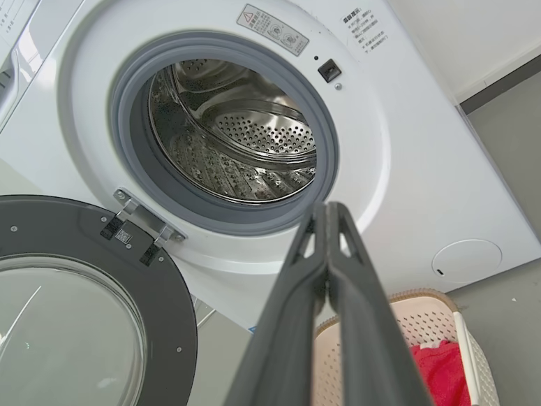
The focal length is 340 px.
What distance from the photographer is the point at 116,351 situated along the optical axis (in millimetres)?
558

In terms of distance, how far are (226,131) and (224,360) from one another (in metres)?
0.70

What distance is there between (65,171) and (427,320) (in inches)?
25.53

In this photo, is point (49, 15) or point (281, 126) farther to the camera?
point (281, 126)

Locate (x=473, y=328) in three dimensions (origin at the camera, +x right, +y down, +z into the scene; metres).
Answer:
(0.359, 0.225, 0.571)

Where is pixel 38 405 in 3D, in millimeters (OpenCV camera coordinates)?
(-307, 270, 498)

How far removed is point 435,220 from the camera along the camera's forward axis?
1.690 feet

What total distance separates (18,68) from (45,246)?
0.25m

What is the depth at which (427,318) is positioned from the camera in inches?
21.55

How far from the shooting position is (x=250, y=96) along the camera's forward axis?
89.2cm

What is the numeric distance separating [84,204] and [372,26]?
20.00 inches

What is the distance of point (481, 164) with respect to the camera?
44.0 cm

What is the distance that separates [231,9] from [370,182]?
29.7 cm

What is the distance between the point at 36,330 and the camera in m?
0.51

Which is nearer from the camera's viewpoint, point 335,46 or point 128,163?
point 335,46

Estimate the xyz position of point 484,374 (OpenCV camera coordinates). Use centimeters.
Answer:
(28.9, 23.4, 43.3)

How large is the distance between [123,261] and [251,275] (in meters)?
0.23

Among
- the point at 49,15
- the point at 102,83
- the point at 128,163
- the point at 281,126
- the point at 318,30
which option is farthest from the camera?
the point at 281,126

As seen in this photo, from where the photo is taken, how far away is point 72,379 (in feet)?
1.72

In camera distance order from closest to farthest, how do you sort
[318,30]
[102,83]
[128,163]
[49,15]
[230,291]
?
[318,30] < [49,15] < [102,83] < [128,163] < [230,291]

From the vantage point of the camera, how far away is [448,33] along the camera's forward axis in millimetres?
852

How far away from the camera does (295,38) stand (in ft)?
1.34
